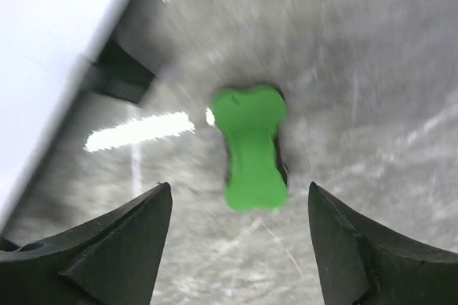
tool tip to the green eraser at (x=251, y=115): 1.5 inches.
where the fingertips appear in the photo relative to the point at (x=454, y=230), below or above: Above.
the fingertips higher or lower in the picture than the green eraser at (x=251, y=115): Lower.
